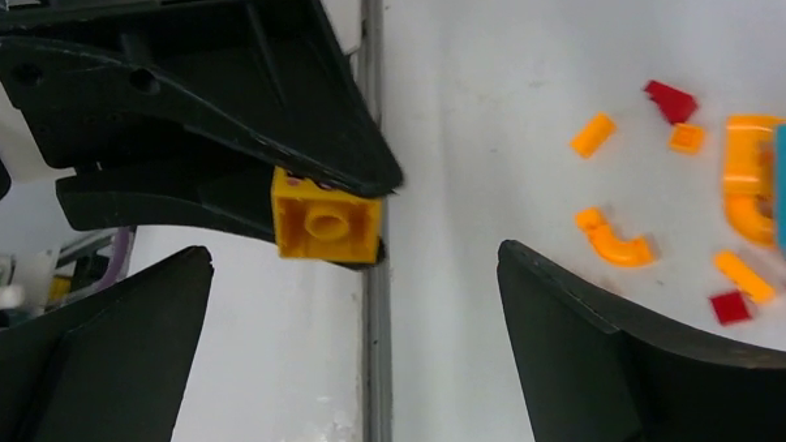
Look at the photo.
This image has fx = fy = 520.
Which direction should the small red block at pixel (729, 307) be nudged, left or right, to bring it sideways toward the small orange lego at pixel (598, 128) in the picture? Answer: Left.
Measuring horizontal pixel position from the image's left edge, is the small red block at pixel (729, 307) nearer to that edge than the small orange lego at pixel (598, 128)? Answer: No.
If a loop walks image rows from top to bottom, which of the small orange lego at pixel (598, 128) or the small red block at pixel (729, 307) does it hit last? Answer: The small red block.
